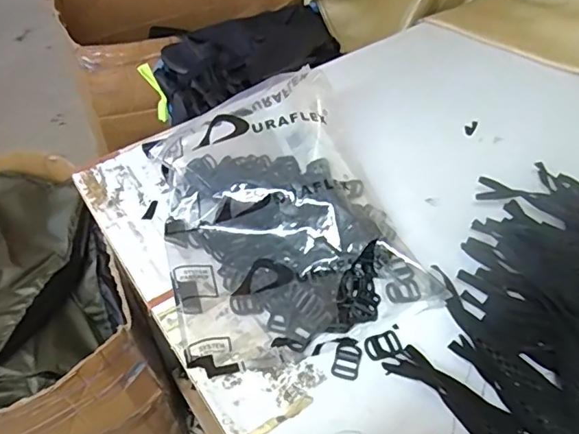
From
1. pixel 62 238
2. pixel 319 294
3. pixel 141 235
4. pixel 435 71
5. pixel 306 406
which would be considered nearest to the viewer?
pixel 306 406

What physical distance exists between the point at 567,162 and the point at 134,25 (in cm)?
143.4

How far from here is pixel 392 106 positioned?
2.585 feet

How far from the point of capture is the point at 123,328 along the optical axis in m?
0.797

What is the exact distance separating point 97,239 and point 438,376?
747mm

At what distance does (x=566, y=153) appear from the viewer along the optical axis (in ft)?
2.348

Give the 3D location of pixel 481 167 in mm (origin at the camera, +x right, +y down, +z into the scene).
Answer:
(266, -68, 714)

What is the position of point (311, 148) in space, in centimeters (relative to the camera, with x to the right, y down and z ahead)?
(3.0, -9.1, 68.0)

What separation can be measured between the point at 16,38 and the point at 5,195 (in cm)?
154.4

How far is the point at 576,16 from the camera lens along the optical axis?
885 millimetres

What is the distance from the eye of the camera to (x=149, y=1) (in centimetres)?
164.6

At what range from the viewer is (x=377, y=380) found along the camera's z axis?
509 mm

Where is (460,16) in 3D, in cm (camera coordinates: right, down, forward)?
(32.8, -38.5, 99.2)

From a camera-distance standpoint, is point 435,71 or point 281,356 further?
point 435,71

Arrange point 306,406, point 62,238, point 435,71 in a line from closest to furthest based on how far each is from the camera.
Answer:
point 306,406, point 435,71, point 62,238

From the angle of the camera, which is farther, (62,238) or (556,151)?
(62,238)

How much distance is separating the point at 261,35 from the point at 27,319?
72.3 centimetres

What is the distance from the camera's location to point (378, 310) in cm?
55.2

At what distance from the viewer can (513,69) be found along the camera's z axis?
0.840m

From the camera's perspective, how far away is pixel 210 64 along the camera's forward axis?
1.022m

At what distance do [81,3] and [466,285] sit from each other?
1.438 meters

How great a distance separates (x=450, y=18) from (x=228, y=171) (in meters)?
0.601

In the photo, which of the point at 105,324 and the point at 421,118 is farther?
the point at 105,324
